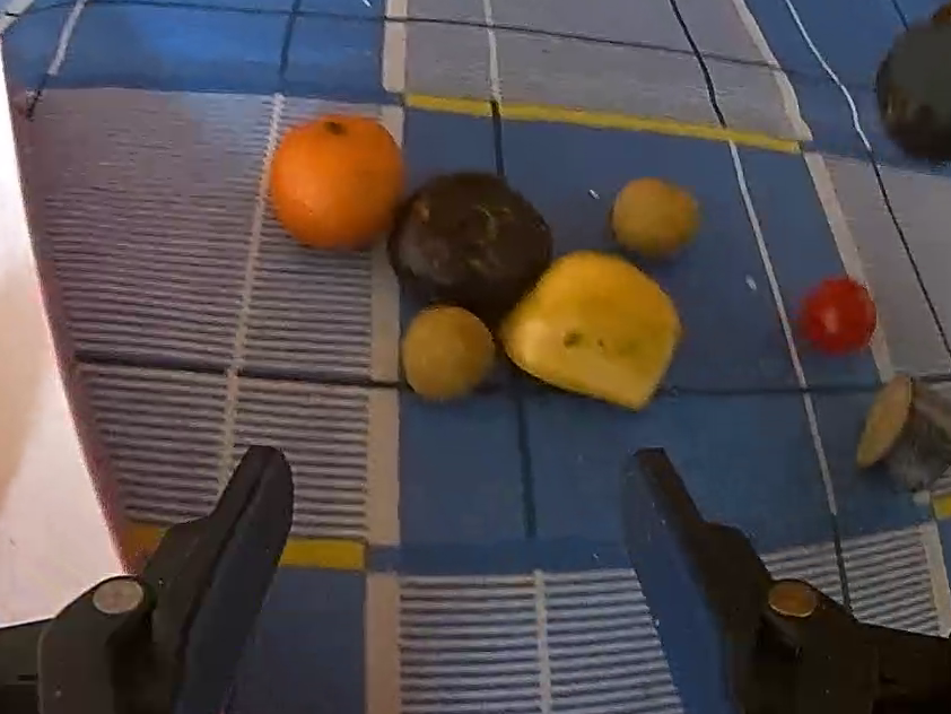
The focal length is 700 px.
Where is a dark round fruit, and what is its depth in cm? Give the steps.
Location: (470, 241)
Endpoints: (410, 196), (526, 292)
Size in the image = sqrt((526 - 410)**2 + (292 - 196)**2) = 151 px
True size ~ 4.2 cm
Distance from the camera = focal length * true size / size in the image = 700 * 4.2 / 151 = 19.5 cm
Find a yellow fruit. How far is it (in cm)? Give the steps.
Location: (595, 328)
Endpoints: (564, 388), (627, 261)
Size in the image = sqrt((627 - 564)**2 + (388 - 261)**2) = 142 px
True size ~ 3.9 cm
Distance from the camera = focal length * true size / size in the image = 700 * 3.9 / 142 = 19.2 cm
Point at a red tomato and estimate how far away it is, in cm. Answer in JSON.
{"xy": [840, 307], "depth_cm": 20.3}
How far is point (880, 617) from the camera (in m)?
0.161
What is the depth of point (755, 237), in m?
0.236
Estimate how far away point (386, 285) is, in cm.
20.4
